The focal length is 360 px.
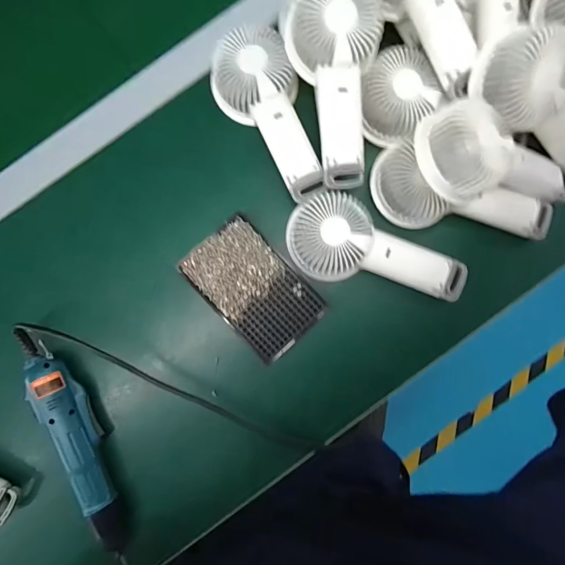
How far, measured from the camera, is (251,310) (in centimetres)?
36.7

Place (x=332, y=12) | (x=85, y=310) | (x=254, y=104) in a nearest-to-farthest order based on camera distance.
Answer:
(x=332, y=12) → (x=254, y=104) → (x=85, y=310)

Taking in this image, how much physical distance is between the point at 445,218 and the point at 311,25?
229mm

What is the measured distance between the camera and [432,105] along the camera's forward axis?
35.4 centimetres

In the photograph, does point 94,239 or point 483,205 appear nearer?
point 483,205

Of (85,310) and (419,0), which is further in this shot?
(85,310)

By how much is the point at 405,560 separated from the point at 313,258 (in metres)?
0.281

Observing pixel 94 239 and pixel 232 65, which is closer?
pixel 232 65

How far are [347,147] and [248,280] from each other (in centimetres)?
16.1

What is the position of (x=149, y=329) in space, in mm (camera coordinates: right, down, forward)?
(-160, 57, 424)

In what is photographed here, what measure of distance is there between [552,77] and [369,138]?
0.157m

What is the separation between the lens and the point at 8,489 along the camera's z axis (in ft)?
1.120

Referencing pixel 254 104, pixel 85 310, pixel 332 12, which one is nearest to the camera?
pixel 332 12

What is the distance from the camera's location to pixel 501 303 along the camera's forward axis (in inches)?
15.13

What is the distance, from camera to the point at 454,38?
1.094ft

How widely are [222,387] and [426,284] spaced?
25.8cm

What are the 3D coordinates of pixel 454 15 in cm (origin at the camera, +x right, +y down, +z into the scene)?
(15.5, -24.1, 32.9)

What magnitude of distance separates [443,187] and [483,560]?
30.4cm

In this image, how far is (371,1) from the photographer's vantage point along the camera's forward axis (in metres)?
0.322

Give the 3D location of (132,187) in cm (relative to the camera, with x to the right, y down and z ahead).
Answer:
(-17.0, -10.7, 40.4)

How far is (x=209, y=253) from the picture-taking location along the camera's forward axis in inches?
14.10

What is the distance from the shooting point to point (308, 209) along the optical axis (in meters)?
0.355

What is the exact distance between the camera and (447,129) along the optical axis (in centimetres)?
31.0
